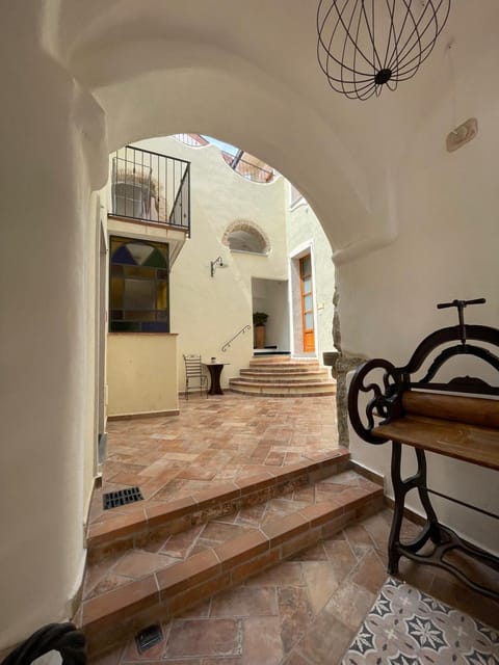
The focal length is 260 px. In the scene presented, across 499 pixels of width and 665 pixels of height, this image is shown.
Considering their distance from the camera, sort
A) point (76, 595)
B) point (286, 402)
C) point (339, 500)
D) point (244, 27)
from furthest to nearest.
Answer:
point (286, 402) → point (339, 500) → point (244, 27) → point (76, 595)

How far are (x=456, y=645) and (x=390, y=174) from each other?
247 centimetres

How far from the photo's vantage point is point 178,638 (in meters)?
1.06

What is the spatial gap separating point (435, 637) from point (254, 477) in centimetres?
108

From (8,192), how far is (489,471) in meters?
2.41

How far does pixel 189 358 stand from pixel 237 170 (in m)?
5.66

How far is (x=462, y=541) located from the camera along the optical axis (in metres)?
1.38

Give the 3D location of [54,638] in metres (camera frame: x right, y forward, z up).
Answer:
(-0.60, 0.81, -0.94)

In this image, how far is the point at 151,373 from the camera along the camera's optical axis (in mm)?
3982

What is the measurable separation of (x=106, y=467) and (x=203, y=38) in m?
2.85

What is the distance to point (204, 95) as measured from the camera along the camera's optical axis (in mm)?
1493

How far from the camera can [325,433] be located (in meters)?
2.81

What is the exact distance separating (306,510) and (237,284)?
5972 millimetres

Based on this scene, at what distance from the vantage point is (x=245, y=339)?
7043 millimetres

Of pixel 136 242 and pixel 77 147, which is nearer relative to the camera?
pixel 77 147

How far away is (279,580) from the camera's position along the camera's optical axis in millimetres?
1328

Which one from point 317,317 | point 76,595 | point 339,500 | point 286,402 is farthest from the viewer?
point 317,317

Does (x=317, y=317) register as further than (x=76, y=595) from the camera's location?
Yes

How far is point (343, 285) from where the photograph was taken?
233 cm

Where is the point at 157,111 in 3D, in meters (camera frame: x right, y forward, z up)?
(-0.53, 1.52, 1.27)

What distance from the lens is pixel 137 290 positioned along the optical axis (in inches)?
200

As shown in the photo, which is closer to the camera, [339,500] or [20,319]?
[20,319]

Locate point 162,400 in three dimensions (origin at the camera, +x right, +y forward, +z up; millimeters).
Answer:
(-1310, 3988, -1028)
